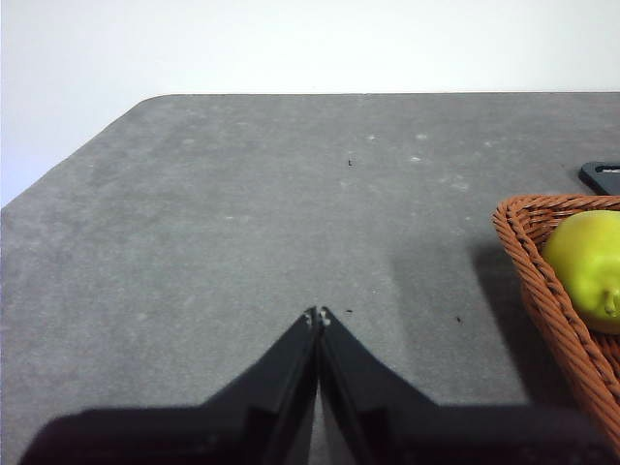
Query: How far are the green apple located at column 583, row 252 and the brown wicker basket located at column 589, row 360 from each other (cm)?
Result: 7.2cm
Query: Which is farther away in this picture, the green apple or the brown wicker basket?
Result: the green apple
